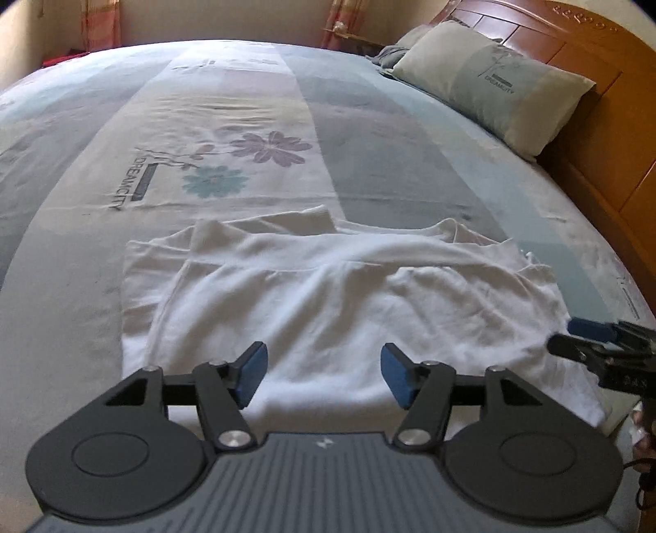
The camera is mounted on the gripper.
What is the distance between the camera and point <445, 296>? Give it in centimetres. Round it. 25cm
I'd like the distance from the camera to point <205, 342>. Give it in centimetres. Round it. 18cm
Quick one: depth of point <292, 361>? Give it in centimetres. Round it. 18cm
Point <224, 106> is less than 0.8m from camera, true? yes
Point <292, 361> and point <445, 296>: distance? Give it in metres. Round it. 0.14m
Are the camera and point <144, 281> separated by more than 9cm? yes
